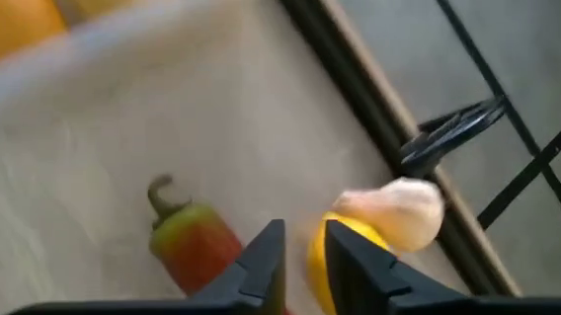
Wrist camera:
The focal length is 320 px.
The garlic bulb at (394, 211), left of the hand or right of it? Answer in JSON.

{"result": "right"}

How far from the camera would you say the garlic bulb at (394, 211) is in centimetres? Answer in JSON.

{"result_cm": 19.5}

